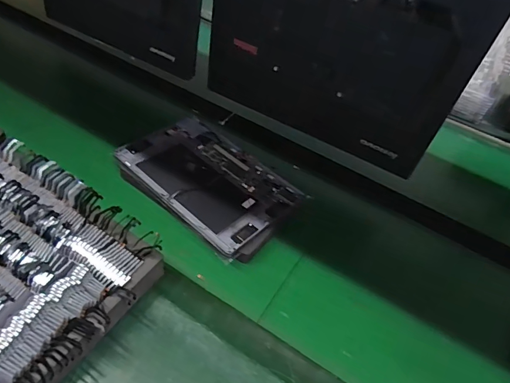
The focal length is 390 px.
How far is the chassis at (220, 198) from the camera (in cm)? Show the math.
Edges: (135, 140), (266, 242)
Real size ≈ 25.8 cm
Apparent size = √((266 − 135)² + (242 − 140)²) = 166 px
Depth = focal length × real size ÷ apparent size = 390 × 25.8 ÷ 166 = 60.6 cm
